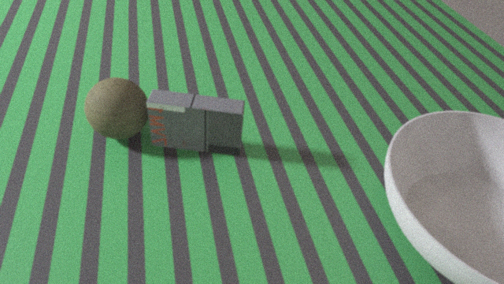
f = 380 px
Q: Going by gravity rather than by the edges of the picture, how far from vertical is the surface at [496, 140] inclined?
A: Roughly 22 deg.
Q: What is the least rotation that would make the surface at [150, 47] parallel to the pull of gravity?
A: Roughly 90 deg.
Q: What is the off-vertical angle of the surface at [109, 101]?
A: Roughly 51 deg.
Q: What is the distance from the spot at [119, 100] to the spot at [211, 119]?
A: Roughly 6.2cm.
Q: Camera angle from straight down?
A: Roughly 47 deg.
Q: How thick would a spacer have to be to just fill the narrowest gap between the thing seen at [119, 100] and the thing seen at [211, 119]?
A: Roughly 0.4cm.
